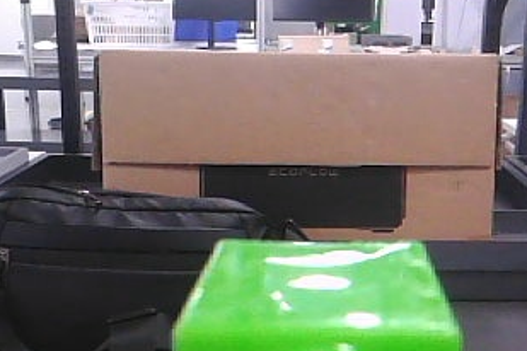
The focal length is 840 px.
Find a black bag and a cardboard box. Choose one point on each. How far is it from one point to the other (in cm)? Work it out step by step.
Black bag: pixel (75, 278), depth ≈ 81.0 cm
Cardboard box: pixel (307, 116), depth ≈ 95.6 cm
Gap in the image plane ≈ 28.6 cm
Depth gap = 95.6 − 81.0 = 14.6 cm
Total distance = √(gap in the image plane² + depth gap²) = √(28.6² + 14.6²) = 32.1 cm
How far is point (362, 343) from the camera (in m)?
0.085
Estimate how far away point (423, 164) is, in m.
0.974
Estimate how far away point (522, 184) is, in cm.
173.0
